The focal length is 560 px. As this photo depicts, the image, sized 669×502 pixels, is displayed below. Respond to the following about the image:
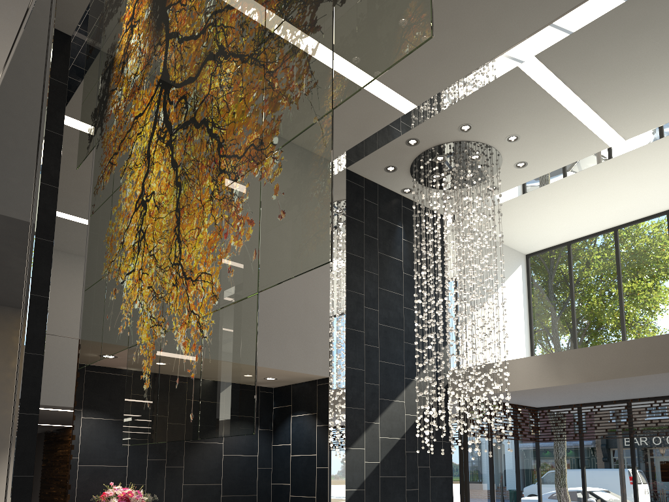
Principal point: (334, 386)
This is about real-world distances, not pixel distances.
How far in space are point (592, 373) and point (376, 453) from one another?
3.21 m

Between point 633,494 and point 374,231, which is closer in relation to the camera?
point 374,231

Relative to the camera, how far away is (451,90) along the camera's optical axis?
6569 millimetres

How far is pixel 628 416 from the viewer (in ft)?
31.6

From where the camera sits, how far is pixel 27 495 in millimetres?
5049

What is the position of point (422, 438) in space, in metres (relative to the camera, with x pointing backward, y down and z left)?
(-8.69, 0.80, -1.36)

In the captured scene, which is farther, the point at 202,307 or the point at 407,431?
the point at 407,431

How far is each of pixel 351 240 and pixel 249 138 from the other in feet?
19.2

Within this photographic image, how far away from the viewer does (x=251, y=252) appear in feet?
7.62

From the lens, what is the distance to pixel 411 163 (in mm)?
8108

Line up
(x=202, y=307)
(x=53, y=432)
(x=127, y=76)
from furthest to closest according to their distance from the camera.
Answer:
1. (x=53, y=432)
2. (x=127, y=76)
3. (x=202, y=307)

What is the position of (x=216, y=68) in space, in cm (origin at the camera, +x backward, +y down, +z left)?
(-276, -156, 58)

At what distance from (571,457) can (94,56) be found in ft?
30.9

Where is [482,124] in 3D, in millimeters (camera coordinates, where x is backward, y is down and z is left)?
(-7202, -3347, -1892)

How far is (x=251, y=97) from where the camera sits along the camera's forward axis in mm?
2461

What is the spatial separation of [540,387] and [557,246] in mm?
3922

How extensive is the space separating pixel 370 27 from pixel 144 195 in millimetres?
1903

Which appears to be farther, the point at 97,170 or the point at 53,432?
the point at 53,432

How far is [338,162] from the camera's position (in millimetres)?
8095

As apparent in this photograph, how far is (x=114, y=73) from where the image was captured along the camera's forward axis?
4.04 m

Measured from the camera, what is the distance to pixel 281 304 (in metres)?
7.19

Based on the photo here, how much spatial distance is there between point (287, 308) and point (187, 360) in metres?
4.66

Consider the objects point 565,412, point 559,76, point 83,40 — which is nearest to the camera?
point 83,40
